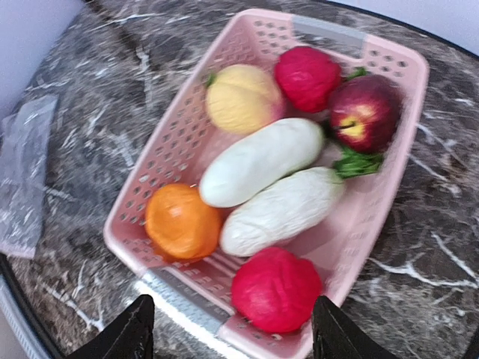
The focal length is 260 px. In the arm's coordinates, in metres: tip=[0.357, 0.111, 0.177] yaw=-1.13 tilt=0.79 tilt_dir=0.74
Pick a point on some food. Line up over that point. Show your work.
Food: at (277, 288)
Spot straight below the gripper: (269, 285)
Gap right in the image ≈ 0.006 m
Gap up in the image ≈ -0.002 m
Image right, in the arm's axes = (cos(yaw), sin(yaw)) = (cos(-1.13), sin(-1.13)) = (0.427, -0.904)
Image up, in the arm's axes = (-sin(yaw), cos(yaw)) = (0.904, 0.427)
Move = gap right × image right + gap up × image up = 0.006 × (0.427, -0.904) + (-0.002) × (0.904, 0.427) = (0.001, -0.006) m
New position = tip + move = (0.357, 0.111) + (0.001, -0.006) = (0.358, 0.105) m
Length of the move = √(0.001² + (-0.006)²) = 0.006 m
Lined up before the move (within 0.02 m)? 0.006 < 0.02, so yes
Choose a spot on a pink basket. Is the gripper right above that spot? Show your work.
Pink basket: at (183, 145)
Spot straight below the gripper: (269, 285)
Gap right in the image ≈ -0.093 m
Gap up in the image ≈ 0.139 m
Image right, in the arm's axes = (cos(yaw), sin(yaw)) = (cos(-1.13), sin(-1.13)) = (0.427, -0.904)
Image up, in the arm's axes = (-sin(yaw), cos(yaw)) = (0.904, 0.427)
Move = gap right × image right + gap up × image up = -0.093 × (0.427, -0.904) + 0.139 × (0.904, 0.427) = (0.086, 0.143) m
New position = tip + move = (0.357, 0.111) + (0.086, 0.143) = (0.443, 0.254) m
Length of the move = √(0.086² + 0.143²) = 0.167 m
Lined up (within 0.02 m)? 0.167 ≥ 0.02, so no
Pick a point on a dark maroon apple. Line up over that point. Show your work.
Dark maroon apple: at (364, 105)
Spot straight below the gripper: (269, 285)
Gap right in the image ≈ 0.090 m
Gap up in the image ≈ 0.140 m
Image right, in the arm's axes = (cos(yaw), sin(yaw)) = (cos(-1.13), sin(-1.13)) = (0.427, -0.904)
Image up, in the arm's axes = (-sin(yaw), cos(yaw)) = (0.904, 0.427)
Move = gap right × image right + gap up × image up = 0.090 × (0.427, -0.904) + 0.140 × (0.904, 0.427) = (0.165, -0.022) m
New position = tip + move = (0.357, 0.111) + (0.165, -0.022) = (0.522, 0.089) m
Length of the move = √(0.165² + (-0.022)²) = 0.166 m
Lined up before the move (within 0.02 m)? 0.166 ≥ 0.02, so no
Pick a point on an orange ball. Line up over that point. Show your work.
Orange ball: at (182, 226)
Spot straight below the gripper: (269, 285)
Gap right in the image ≈ -0.082 m
Gap up in the image ≈ 0.050 m
Image right, in the arm's axes = (cos(yaw), sin(yaw)) = (cos(-1.13), sin(-1.13)) = (0.427, -0.904)
Image up, in the arm's axes = (-sin(yaw), cos(yaw)) = (0.904, 0.427)
Move = gap right × image right + gap up × image up = -0.082 × (0.427, -0.904) + 0.050 × (0.904, 0.427) = (0.010, 0.095) m
New position = tip + move = (0.357, 0.111) + (0.010, 0.095) = (0.367, 0.206) m
Length of the move = √(0.010² + 0.095²) = 0.096 m
Lined up before the move (within 0.02 m)? 0.096 ≥ 0.02, so no
